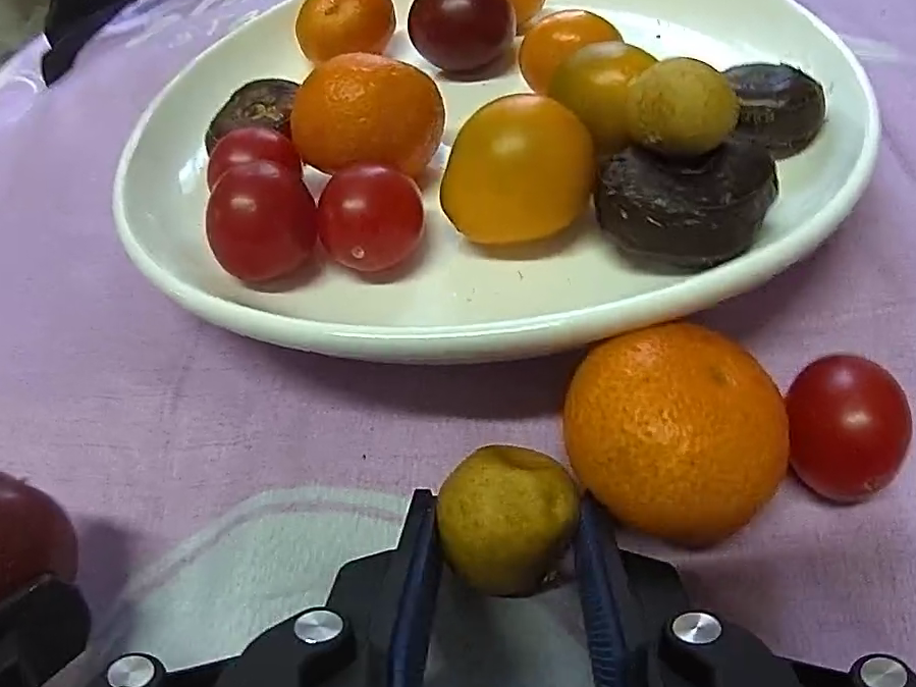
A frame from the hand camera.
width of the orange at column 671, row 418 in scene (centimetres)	4.2
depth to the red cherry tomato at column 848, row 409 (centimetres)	11.0
